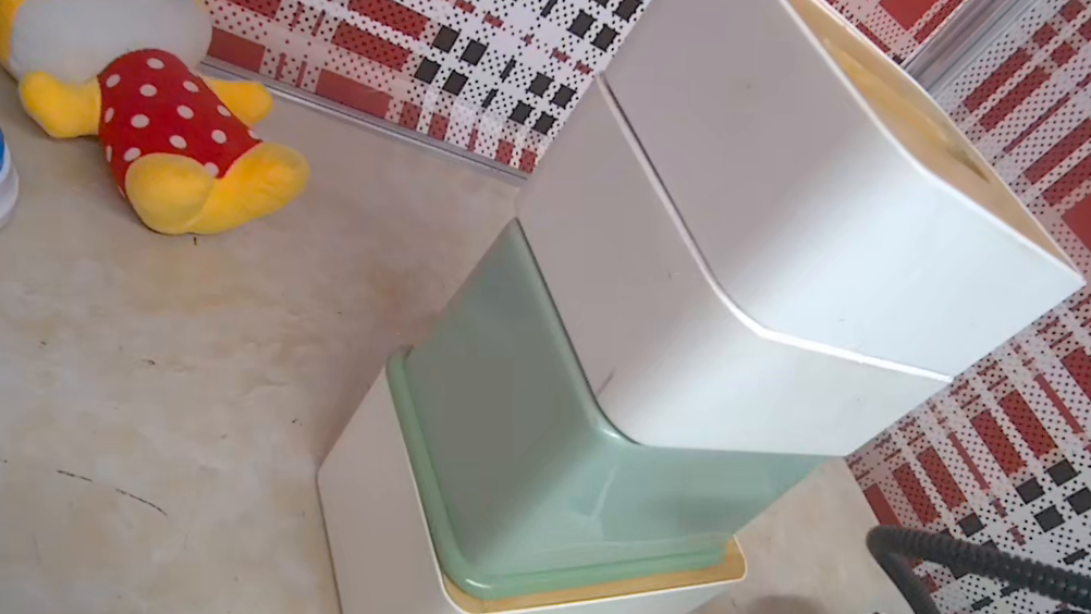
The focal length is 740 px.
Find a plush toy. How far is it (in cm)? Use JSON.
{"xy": [102, 29], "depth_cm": 40.4}
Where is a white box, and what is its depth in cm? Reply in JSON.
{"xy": [865, 234], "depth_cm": 20.5}
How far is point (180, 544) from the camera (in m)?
0.344
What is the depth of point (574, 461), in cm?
26.7
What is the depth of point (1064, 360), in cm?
73.7
